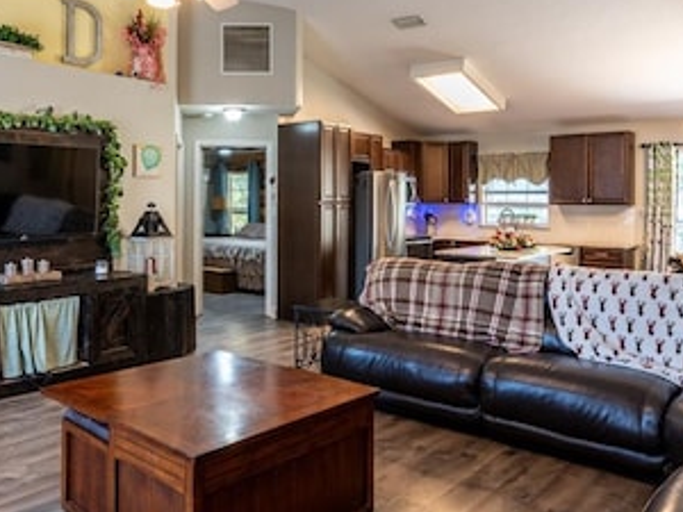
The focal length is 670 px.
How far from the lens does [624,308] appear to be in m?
4.10

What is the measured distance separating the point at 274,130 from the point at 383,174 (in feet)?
4.46

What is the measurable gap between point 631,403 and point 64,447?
266 centimetres

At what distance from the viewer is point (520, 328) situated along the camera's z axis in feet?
14.1

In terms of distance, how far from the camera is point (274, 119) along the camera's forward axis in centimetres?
735

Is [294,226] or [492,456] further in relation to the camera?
[294,226]

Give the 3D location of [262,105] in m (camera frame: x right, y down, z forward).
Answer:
(-0.83, -1.55, 6.67)

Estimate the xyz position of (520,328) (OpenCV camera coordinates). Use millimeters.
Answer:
(1041, 419, 4307)

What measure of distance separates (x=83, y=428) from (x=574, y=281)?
116 inches

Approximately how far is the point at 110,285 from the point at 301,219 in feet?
9.01

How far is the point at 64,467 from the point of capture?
110 inches

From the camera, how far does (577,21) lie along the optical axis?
5.94m

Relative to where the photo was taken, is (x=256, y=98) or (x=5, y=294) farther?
(x=256, y=98)

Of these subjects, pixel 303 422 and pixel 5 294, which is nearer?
pixel 303 422

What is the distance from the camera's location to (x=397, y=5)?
5979 mm

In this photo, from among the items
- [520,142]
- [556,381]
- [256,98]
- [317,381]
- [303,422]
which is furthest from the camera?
[520,142]

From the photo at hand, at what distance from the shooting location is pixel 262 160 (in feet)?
29.9

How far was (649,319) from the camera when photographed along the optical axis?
4.03 meters

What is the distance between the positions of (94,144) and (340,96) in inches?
154

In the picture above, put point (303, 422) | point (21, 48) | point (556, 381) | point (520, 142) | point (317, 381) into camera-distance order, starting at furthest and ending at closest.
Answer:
point (520, 142) → point (21, 48) → point (556, 381) → point (317, 381) → point (303, 422)

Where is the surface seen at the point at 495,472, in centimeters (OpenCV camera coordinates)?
(73, 106, 361)

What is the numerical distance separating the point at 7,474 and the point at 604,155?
7.52 m

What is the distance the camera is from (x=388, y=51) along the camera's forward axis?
7.04 m
